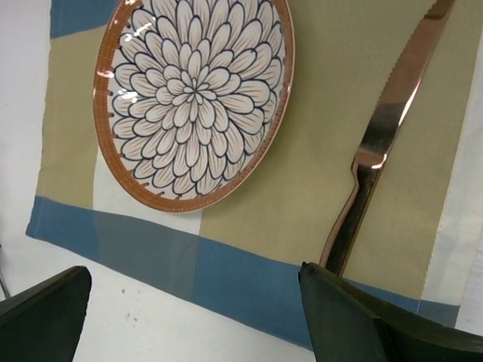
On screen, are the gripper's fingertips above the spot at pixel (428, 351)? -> yes
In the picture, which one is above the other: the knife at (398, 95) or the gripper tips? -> the knife at (398, 95)
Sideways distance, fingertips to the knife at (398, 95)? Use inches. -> right: 4.9 inches
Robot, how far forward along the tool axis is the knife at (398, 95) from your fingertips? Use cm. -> 12.6 centimeters
